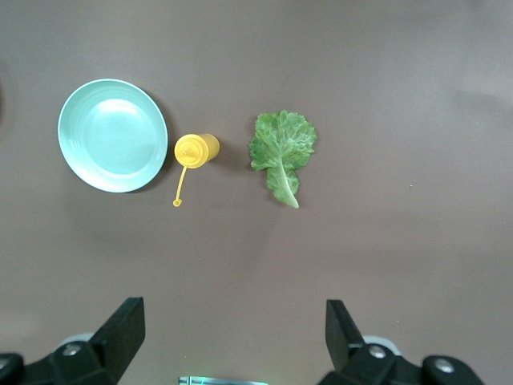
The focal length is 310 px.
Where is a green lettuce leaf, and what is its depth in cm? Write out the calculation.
Location: (284, 139)
Endpoints: (270, 189), (291, 112)
Size in the image = √((291 - 270)² + (189 - 112)²) = 80 px
Physical size ≈ 14.2 cm
Distance = focal length · physical size / size in the image = 310 · 14.2 / 80 = 55.0 cm
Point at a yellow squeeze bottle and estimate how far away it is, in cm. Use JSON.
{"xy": [195, 150], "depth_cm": 42.1}
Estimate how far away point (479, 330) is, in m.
0.629
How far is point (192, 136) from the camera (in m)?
0.431
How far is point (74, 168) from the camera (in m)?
0.562
